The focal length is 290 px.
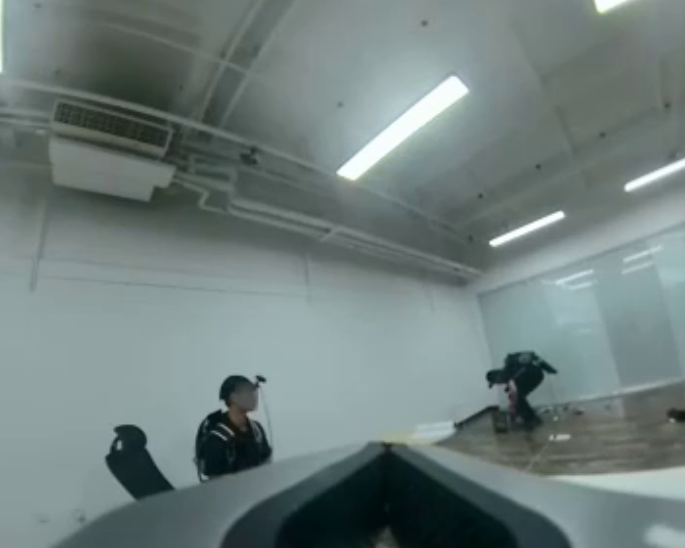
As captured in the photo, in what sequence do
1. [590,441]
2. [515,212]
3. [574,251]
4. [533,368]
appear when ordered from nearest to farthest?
[590,441], [533,368], [574,251], [515,212]

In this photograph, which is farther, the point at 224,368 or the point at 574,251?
the point at 574,251

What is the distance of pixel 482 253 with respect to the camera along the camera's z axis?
5.033 meters

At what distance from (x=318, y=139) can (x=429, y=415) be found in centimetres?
351.8

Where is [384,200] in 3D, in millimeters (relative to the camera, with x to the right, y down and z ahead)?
(523, -941, 3721)

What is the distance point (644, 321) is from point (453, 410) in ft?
10.119

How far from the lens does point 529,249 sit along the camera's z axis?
4371mm

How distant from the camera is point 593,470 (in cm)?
142.9

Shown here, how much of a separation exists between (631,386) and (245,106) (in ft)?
18.542

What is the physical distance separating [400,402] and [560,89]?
152.41 inches

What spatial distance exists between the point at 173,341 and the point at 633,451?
3712mm

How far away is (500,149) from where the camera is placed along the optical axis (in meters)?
3.199

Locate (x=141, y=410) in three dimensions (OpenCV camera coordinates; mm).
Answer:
(-1435, 914, 1784)

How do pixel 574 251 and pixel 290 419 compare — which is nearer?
pixel 290 419

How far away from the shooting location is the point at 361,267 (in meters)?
3.660

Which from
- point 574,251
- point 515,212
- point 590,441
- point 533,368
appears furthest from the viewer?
point 515,212

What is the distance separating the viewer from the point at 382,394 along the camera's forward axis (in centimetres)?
317.0

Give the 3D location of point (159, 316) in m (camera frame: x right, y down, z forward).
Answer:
(-1.395, 0.294, 2.095)

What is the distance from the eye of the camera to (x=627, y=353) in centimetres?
297.5

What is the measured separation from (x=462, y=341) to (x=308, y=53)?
14.351 ft

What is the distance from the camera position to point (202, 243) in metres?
2.507

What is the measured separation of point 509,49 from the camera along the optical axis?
196.1 centimetres
